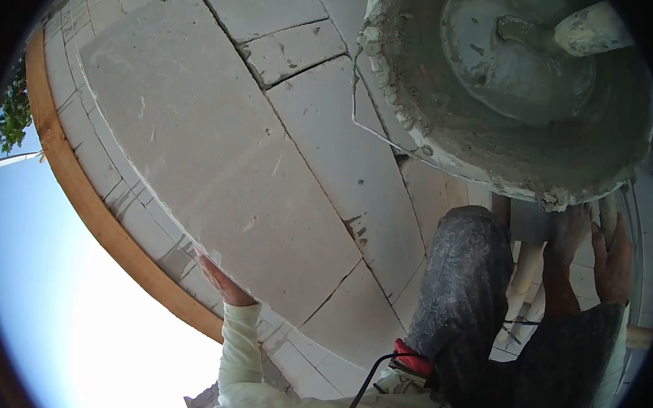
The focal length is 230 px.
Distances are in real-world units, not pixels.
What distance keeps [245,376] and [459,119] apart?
491mm

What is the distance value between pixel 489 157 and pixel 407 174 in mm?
357

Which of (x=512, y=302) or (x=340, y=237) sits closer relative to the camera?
(x=340, y=237)

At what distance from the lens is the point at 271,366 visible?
3.811ft

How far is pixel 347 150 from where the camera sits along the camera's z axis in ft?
1.287

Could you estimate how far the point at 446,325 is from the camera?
22.9 centimetres

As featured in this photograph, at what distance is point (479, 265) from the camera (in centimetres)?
21.2

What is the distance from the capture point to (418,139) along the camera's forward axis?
0.183m

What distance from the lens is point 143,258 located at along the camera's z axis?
0.837m

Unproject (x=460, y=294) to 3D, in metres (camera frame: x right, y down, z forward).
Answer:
(0.163, 0.110, 0.225)

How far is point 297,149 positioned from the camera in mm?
329

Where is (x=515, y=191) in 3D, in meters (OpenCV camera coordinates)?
(0.152, -0.011, 0.135)

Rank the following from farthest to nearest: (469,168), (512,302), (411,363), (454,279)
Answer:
(512,302)
(411,363)
(454,279)
(469,168)

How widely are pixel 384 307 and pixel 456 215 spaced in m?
0.390

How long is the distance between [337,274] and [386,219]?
0.166 metres

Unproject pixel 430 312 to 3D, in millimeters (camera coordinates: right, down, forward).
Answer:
(149, 156, 274)

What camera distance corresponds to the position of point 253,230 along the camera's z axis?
0.993ft

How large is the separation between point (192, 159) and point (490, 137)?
13.11 inches

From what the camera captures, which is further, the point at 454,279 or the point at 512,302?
the point at 512,302

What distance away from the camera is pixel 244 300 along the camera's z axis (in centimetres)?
32.0

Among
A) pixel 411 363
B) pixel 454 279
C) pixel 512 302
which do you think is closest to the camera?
pixel 454 279

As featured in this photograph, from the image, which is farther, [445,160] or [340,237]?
[340,237]

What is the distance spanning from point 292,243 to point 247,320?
0.500 ft
